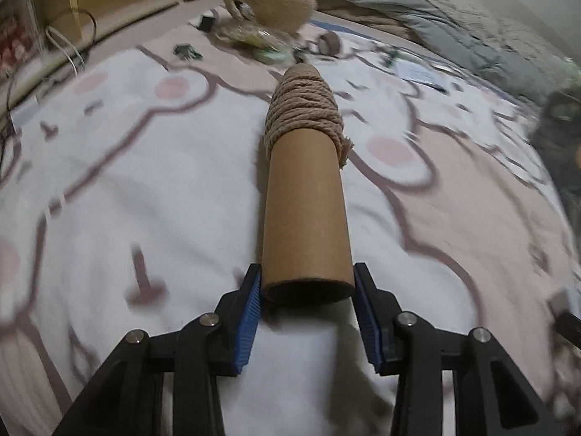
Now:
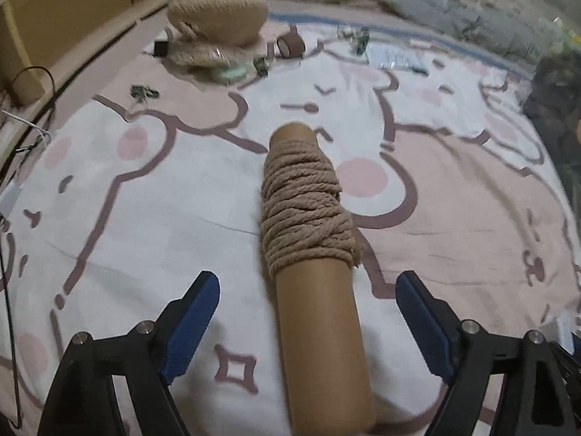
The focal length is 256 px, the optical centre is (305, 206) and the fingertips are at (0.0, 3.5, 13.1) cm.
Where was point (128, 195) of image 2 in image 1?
[159, 126]
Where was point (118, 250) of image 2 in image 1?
[137, 167]
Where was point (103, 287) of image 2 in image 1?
[111, 198]
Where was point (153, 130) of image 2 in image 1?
[194, 81]
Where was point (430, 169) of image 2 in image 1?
[450, 161]
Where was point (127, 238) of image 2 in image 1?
[150, 158]
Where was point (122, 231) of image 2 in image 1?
[146, 152]
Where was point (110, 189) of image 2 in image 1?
[141, 118]
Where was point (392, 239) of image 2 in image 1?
[417, 205]
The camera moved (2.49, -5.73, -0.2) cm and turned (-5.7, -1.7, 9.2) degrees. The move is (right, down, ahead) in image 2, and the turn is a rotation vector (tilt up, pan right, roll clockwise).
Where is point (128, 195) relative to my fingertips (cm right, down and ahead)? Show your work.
In image 1: (159, 126)
Lens distortion: too large to triangulate
Estimated depth ≈ 18.3 cm
Right of the camera ≈ -15.4 cm
Down from the camera ≈ -1.0 cm
Offset = (right, down, depth) - fingertips = (-15.4, -1.0, 18.3) - (0.0, 3.5, 13.1) = (-15.4, -4.5, 5.2) cm
Would the fingertips close on that exact spot? no
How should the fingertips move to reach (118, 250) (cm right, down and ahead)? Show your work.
In image 1: (137, 167)
Lens distortion: too large to triangulate
Estimated depth ≈ 15.5 cm
Right of the camera ≈ -14.4 cm
Down from the camera ≈ 3.3 cm
Offset = (right, down, depth) - fingertips = (-14.4, 3.3, 15.5) - (0.0, 3.5, 13.1) = (-14.4, -0.2, 2.4) cm
Would the fingertips close on that exact spot? no
